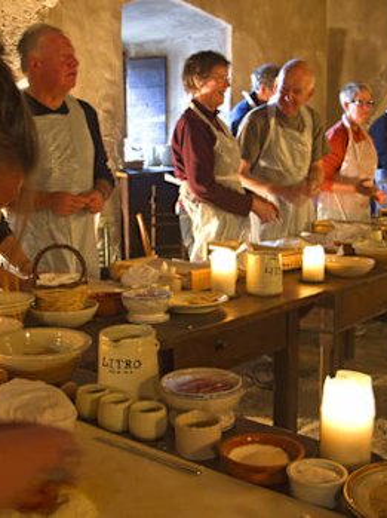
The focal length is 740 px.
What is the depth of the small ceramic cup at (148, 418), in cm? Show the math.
Edge pixels: (148, 400), (148, 441)
Real size ≈ 8.4 cm
Apparent size = 441 − 400 = 41 px
Distance from the camera = focal length × real size ÷ apparent size = 740 × 8.4 ÷ 41 = 151.6 cm
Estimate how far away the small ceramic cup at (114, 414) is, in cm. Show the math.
Edge pixels: (117, 391), (109, 431)
Real size ≈ 8.4 cm
Apparent size = √((117 − 109)² + (431 − 391)²) = 41 px
Distance from the camera = focal length × real size ÷ apparent size = 740 × 8.4 ÷ 41 = 151.6 cm
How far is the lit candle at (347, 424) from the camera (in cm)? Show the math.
Edge pixels: (347, 369), (347, 467)
Real size ≈ 18.2 cm
Apparent size = 467 − 369 = 98 px
Distance from the camera = focal length × real size ÷ apparent size = 740 × 18.2 ÷ 98 = 137.4 cm
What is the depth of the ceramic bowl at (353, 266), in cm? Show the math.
Edge pixels: (325, 263), (374, 267)
Real size ≈ 20.6 cm
Apparent size = √((374 − 325)² + (267 − 263)²) = 49 px
Distance from the camera = focal length × real size ÷ apparent size = 740 × 20.6 ÷ 49 = 311.1 cm
